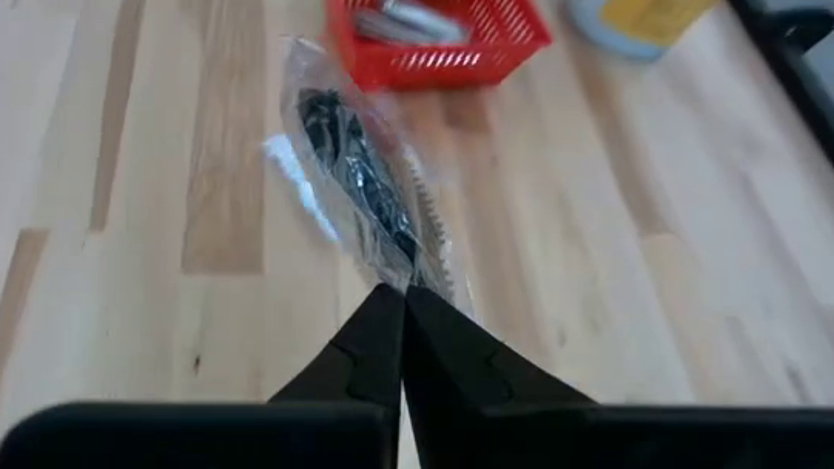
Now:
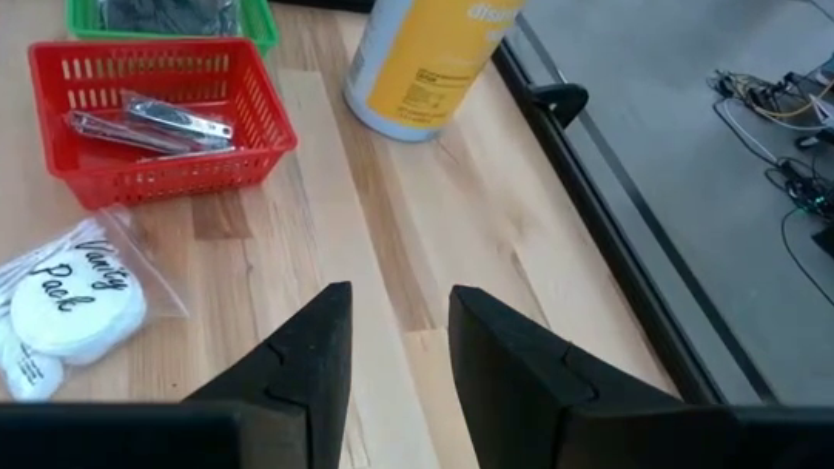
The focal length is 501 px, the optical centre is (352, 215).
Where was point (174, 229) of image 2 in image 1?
[427, 115]
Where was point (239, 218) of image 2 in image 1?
[480, 114]
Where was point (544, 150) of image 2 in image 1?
[777, 76]
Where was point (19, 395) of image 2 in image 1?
[330, 230]
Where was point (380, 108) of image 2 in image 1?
[613, 19]
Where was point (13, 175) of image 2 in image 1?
[291, 57]
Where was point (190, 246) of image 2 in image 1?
[442, 131]
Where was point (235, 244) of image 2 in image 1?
[478, 136]
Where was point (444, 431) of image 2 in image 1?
[682, 326]
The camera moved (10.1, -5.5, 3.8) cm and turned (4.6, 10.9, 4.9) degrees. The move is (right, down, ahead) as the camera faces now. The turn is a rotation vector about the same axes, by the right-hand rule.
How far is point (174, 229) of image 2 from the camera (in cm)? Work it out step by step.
In image 1: (427, 115)
Lens distortion: small
Without the rotation = (427, 115) rotated by (-4.6, -10.9, -4.9) degrees = (324, 155)
Parallax in x = 324 - 174 = 150 px
Pixels from centre = 324 - 352 = -28 px
Depth = (focal length * move right - pixels from centre * move ahead) / parallax = (501 * 10.1 - (-28) * 3.8) / 150 = (5060.1 - (-106.4)) / 150 = 5166.5 / 150 = 34.4 cm
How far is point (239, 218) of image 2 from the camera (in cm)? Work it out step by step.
In image 1: (480, 114)
Lens distortion: small
Without the rotation = (480, 114) rotated by (-4.6, -10.9, -4.9) degrees = (374, 151)
Parallax in x = 374 - 239 = 135 px
Pixels from centre = 374 - 352 = 22 px
Depth = (focal length * move right - pixels from centre * move ahead) / parallax = (501 * 10.1 - 22 * 3.8) / 135 = (5060.1 - 83.6) / 135 = 4976.5 / 135 = 36.9 cm
